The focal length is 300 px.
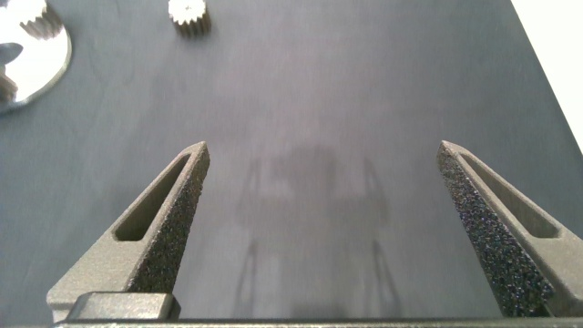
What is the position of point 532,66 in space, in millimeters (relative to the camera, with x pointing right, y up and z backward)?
(263, 108, -326)

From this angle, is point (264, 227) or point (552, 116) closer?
point (264, 227)

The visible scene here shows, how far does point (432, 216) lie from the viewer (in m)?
0.258

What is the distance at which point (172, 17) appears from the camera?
1.086ft

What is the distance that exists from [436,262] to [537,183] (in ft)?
0.415

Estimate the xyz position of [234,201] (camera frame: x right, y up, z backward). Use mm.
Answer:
(-54, -33, -264)

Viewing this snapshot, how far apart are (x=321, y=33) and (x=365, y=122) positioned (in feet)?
0.428

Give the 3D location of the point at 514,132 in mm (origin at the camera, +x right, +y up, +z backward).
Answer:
(217, 32, -291)

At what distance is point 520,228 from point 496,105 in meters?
0.282

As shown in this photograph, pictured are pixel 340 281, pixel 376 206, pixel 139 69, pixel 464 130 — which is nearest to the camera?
pixel 340 281

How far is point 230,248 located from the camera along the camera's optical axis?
0.811ft

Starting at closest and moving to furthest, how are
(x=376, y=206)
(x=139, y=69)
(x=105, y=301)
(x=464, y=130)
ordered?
(x=105, y=301), (x=376, y=206), (x=464, y=130), (x=139, y=69)

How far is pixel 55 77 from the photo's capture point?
31.3cm

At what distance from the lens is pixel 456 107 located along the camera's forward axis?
11.99 inches

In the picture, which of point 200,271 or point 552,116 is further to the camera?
point 552,116

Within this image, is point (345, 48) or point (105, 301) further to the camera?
point (345, 48)

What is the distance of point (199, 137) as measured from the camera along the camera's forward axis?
29.1 cm

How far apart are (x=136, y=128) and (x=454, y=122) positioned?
0.319 m

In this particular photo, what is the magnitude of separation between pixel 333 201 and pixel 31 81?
13.22 inches

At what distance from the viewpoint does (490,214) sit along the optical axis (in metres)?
0.089

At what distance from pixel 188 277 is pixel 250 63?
0.743 feet

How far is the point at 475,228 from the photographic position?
0.097 meters

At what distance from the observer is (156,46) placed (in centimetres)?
33.9
